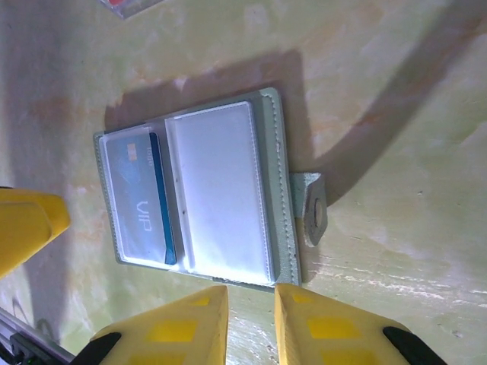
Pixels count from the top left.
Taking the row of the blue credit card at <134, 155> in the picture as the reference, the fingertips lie below it.
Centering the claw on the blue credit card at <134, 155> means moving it 0.075 m left and 0.007 m up.
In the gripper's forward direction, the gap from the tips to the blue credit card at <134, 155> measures 0.116 m.
